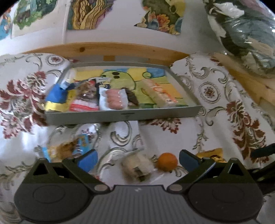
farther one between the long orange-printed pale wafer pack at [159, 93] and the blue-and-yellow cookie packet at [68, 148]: long orange-printed pale wafer pack
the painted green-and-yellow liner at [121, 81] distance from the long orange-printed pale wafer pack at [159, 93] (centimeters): 14.3
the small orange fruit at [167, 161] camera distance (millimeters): 216
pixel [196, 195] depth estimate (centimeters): 4.9
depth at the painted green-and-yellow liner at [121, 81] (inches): 14.8
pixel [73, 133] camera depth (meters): 0.229
